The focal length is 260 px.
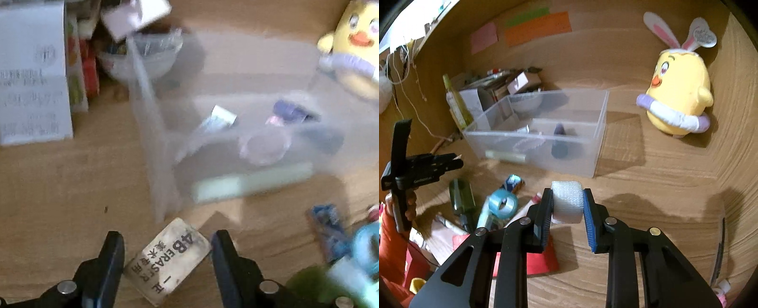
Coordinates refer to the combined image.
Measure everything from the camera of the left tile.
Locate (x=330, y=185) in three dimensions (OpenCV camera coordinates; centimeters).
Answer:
(13.8, 2.8, 22.5)

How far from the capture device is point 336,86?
0.965 ft

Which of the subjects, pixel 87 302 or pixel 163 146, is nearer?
pixel 87 302

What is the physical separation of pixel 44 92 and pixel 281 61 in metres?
0.27

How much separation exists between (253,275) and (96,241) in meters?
0.12

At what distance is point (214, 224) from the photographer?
0.18 metres

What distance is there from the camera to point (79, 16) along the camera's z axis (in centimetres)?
20.6

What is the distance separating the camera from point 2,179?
0.624 feet

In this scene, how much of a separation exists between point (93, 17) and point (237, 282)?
0.26 meters

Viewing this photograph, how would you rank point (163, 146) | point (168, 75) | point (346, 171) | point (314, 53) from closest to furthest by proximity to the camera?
1. point (163, 146)
2. point (346, 171)
3. point (168, 75)
4. point (314, 53)

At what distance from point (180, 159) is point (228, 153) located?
3.0 cm

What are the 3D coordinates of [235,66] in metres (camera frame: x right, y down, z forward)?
(0.054, -0.103, 0.290)

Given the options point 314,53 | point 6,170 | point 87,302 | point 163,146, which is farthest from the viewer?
point 314,53

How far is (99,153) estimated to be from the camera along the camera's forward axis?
0.742ft

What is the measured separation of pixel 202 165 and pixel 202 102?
0.16 m

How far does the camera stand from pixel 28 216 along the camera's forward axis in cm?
16.9

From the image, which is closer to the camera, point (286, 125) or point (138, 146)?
point (286, 125)

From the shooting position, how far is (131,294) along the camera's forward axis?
13.9 cm

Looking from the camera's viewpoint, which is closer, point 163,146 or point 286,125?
point 163,146

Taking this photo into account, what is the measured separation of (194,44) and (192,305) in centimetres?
24.0

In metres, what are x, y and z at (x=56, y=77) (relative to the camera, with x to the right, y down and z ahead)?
(-0.111, -0.067, 0.193)

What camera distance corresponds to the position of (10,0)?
16.3cm

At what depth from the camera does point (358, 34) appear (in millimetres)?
320
